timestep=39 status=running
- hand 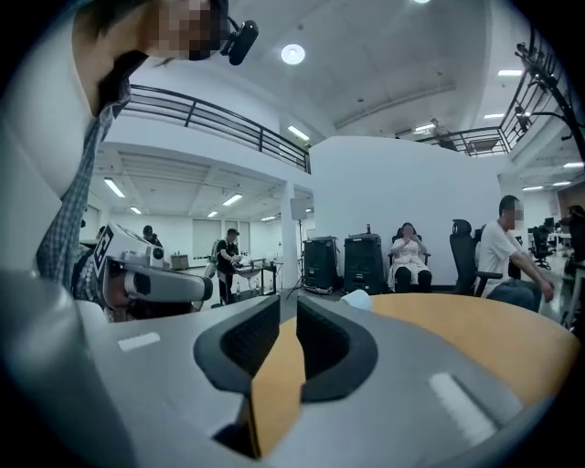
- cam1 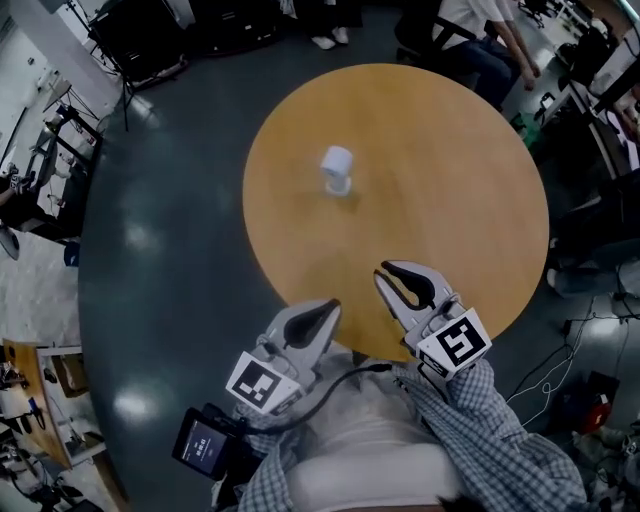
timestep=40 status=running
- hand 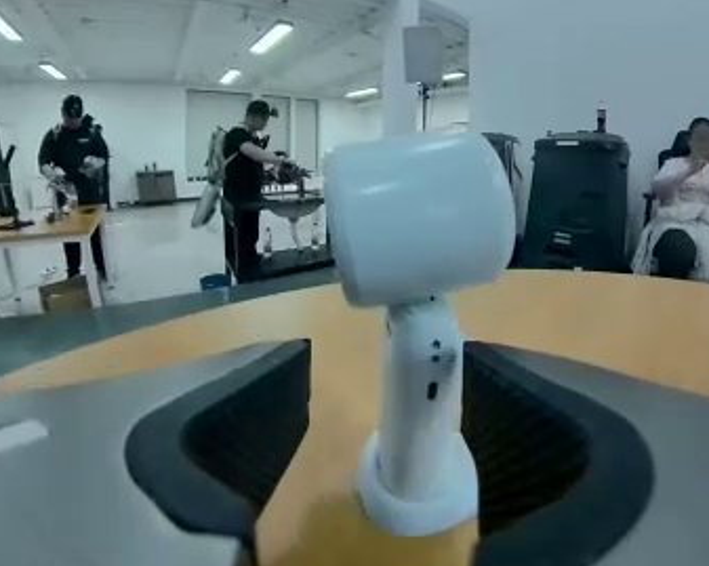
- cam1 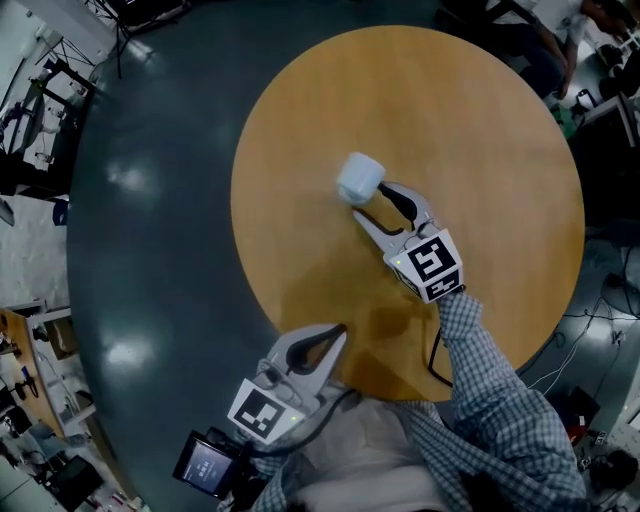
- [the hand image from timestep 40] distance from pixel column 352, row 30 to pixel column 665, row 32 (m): 3.24
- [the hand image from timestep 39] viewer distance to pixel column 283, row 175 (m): 2.77
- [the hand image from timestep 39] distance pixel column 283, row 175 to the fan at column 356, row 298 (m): 2.83
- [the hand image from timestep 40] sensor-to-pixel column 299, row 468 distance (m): 0.19
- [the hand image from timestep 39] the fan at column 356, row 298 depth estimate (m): 0.27
